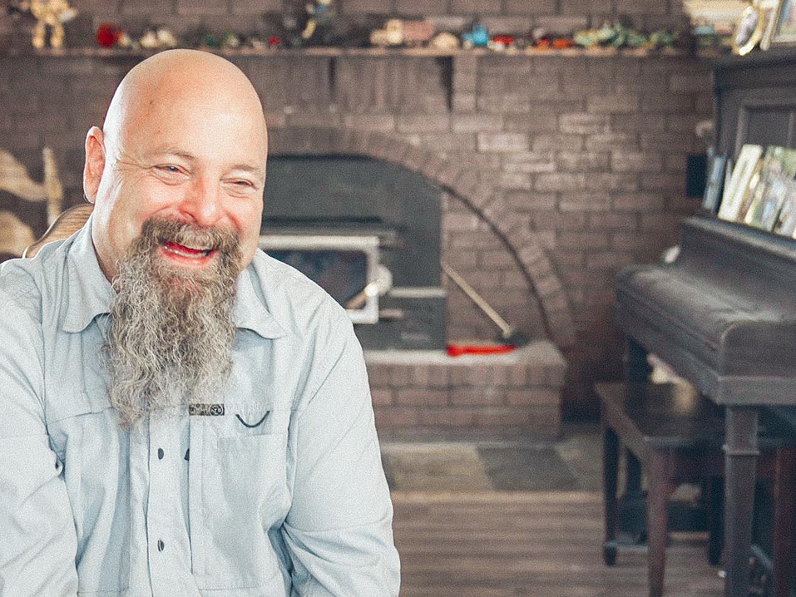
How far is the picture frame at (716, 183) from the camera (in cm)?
354.5
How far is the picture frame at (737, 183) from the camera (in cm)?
336.3
